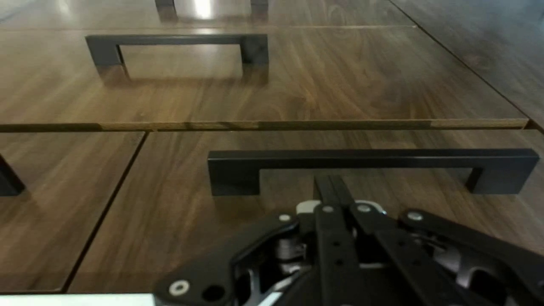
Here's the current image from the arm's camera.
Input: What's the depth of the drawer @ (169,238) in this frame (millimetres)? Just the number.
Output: 196
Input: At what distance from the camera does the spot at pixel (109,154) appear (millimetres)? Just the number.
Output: 260
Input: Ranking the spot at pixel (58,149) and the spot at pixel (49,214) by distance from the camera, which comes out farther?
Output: spot at pixel (58,149)
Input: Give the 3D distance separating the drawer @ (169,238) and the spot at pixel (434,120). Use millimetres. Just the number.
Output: 254
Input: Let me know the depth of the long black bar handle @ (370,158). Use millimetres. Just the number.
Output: 206
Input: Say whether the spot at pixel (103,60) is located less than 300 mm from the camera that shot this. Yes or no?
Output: no
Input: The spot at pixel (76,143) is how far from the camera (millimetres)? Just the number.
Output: 271
